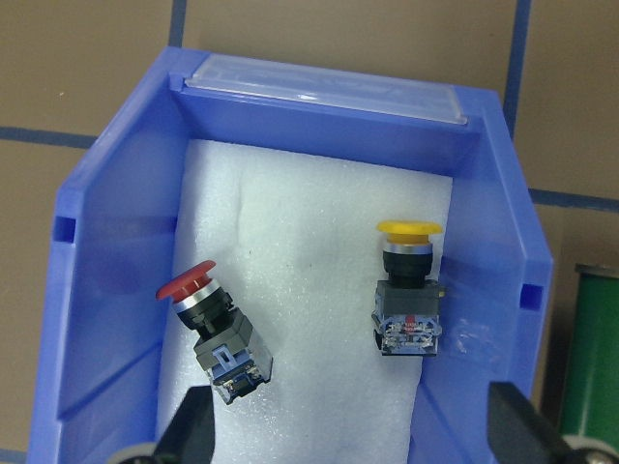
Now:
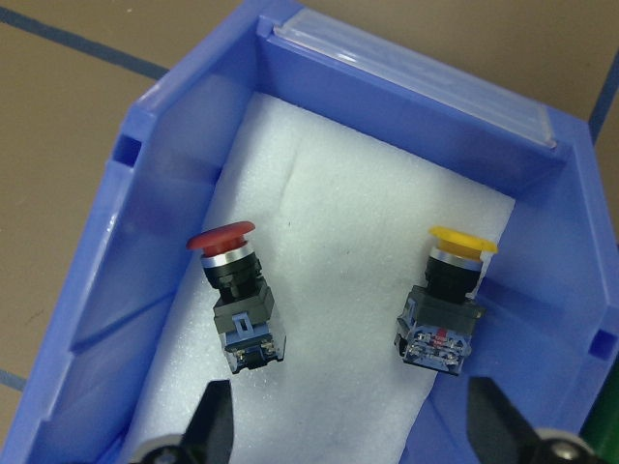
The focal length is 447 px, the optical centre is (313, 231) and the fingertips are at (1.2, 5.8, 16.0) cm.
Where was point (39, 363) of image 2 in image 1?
[33, 438]
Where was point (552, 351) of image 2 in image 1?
[497, 312]
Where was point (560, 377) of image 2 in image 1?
[506, 336]
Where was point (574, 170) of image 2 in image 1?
[486, 139]
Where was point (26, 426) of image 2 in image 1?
out of view
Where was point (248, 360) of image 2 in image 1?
[238, 388]
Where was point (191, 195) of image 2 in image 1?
[151, 249]
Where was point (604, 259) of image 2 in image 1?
[519, 219]
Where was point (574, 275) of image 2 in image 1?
[502, 239]
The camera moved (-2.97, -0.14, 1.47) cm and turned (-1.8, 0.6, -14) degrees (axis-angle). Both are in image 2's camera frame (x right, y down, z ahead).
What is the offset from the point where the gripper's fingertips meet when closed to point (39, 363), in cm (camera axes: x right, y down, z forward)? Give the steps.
Same point in image 1: (33, 438)
Lens distortion: small
Corrected for the turn = (33, 438) rotated by (1.8, -0.6, 14) degrees = (-10, 349)
Disparity in x = -10 − 39 = -49 px
Pixels from centre = -10 − 313 = -323 px
Depth = (focal length × move right − pixels from centre × move ahead) ÷ disparity = (447 × (-2.97) − (-323) × 1.47) ÷ (-49) = (-1327.59 − (-474.81)) ÷ (-49) = -852.78 ÷ (-49) = 17.4 cm
Right of the camera = (x − centre x) × depth ÷ focal length = (39 − 313) × 17.4 ÷ 447 = -10.7 cm
Down from the camera = (y − centre y) × depth ÷ focal length = (363 − 231) × 17.4 ÷ 447 = 5.1 cm
From the fingertips = (right, down, depth) − fingertips = (-10.7, 5.1, 17.4) − (1.2, 5.8, 16.0) = (-11.9, -0.7, 1.4) cm
Between the fingers? no
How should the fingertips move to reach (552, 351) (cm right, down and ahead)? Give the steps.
Same point in image 1: (497, 312)
Lens distortion: small
Corrected for the turn = (497, 312) rotated by (1.8, -0.6, 14) degrees = (467, 338)
Disparity in x = 467 − 552 = -85 px
Pixels from centre = 467 − 313 = 154 px
Depth = (focal length × move right − pixels from centre × move ahead) ÷ disparity = (447 × (-2.97) − 154 × 1.47) ÷ (-85) = (-1327.59 − 226.38) ÷ (-85) = -1553.97 ÷ (-85) = 18.3 cm
Right of the camera = (x − centre x) × depth ÷ focal length = (552 − 313) × 18.3 ÷ 447 = 9.8 cm
Down from the camera = (y − centre y) × depth ÷ focal length = (351 − 231) × 18.3 ÷ 447 = 4.9 cm
From the fingertips = (right, down, depth) − fingertips = (9.8, 4.9, 18.3) − (1.2, 5.8, 16.0) = (8.6, -0.9, 2.3) cm
Between the fingers? no
